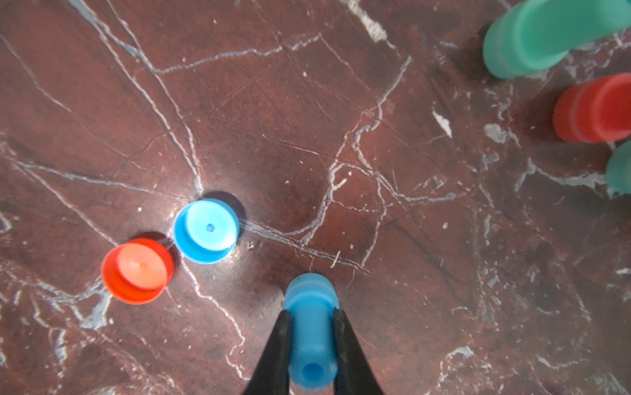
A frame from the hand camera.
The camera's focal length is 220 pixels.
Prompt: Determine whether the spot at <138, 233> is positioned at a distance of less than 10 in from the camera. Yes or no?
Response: Yes

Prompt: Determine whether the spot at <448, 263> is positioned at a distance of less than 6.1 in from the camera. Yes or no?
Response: Yes

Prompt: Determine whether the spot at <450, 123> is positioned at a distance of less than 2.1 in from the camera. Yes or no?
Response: No

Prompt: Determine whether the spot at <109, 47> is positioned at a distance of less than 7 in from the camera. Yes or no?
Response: Yes

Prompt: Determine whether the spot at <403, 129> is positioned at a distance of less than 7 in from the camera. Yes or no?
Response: Yes

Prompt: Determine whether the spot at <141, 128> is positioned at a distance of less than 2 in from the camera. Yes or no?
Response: No

